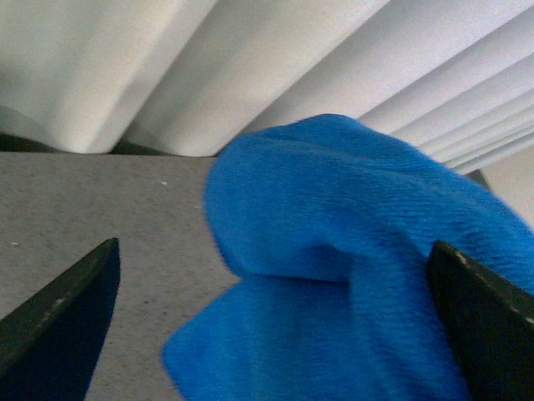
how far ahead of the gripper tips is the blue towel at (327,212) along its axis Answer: Approx. 0.6in
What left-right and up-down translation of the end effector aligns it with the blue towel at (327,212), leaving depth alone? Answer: Right 0.7in, up 0.1in
